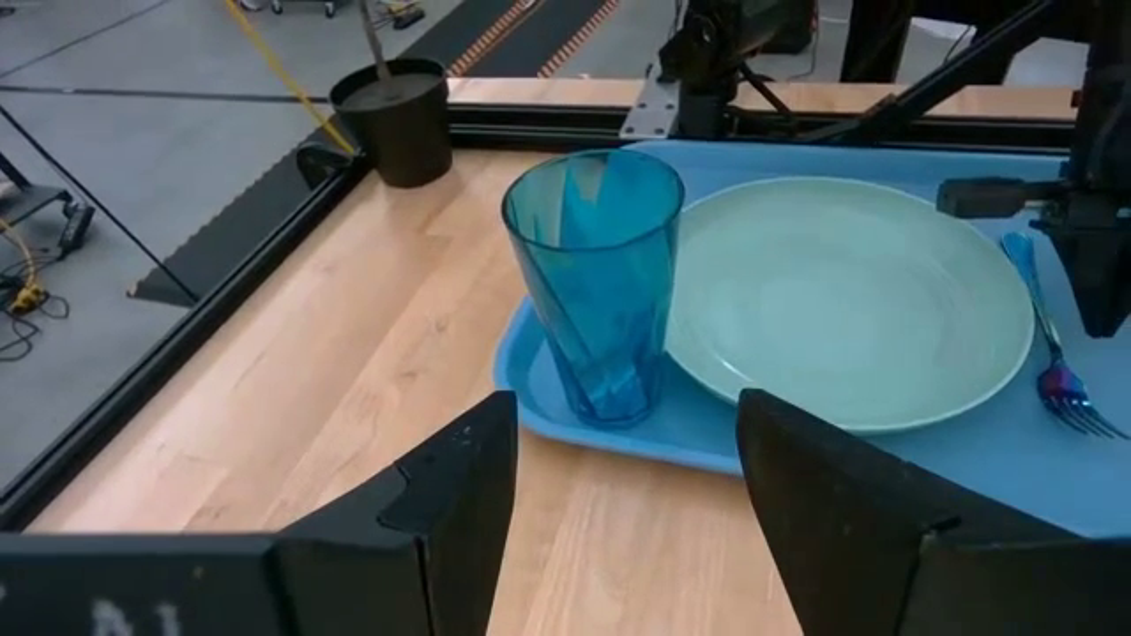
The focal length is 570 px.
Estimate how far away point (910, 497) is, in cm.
6.4
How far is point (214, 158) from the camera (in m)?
2.682
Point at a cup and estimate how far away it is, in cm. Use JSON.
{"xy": [592, 285], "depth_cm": 27.8}
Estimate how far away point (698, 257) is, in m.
0.447
